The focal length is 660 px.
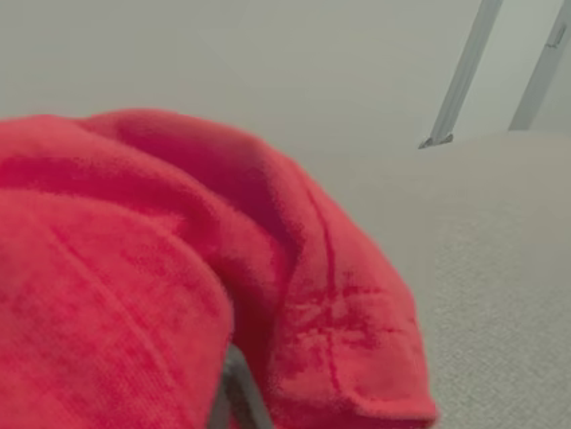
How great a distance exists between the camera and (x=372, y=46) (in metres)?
1.057

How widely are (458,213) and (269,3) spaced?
0.503 metres

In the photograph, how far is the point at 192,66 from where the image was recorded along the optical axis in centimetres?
79.7

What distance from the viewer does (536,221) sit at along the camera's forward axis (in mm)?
440

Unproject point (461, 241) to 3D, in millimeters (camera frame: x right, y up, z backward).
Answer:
(98, -16, -400)

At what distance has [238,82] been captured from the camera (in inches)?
34.36

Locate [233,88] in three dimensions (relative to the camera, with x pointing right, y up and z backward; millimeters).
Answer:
(-71, 164, -870)

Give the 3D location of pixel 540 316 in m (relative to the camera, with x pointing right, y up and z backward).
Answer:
(0.124, -0.051, -0.351)

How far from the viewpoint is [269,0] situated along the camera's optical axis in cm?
83.9

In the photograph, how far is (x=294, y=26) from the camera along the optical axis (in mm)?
898

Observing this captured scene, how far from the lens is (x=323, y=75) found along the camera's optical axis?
99.9cm

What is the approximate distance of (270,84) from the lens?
36.20 inches

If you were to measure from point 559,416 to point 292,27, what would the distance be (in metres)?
0.694

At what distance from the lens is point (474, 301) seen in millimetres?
352
